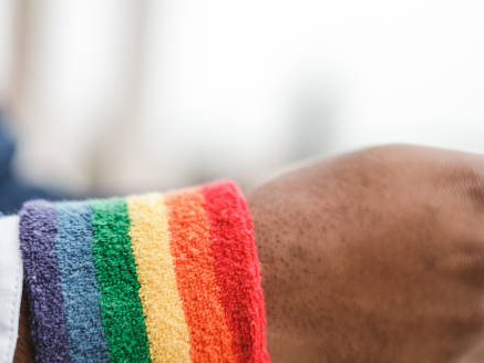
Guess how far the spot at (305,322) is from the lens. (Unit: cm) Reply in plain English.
The camera is 26 cm from the spot at (305,322).
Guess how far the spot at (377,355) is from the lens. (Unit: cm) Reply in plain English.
The camera is 27 cm from the spot at (377,355).
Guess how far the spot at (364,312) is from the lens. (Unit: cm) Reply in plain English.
The camera is 26 cm from the spot at (364,312).
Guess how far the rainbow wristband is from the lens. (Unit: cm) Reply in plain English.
The camera is 24 cm from the rainbow wristband.
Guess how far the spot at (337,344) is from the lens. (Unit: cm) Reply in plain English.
The camera is 26 cm from the spot at (337,344).
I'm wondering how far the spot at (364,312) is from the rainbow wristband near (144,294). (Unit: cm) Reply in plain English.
It comes to 8 cm.
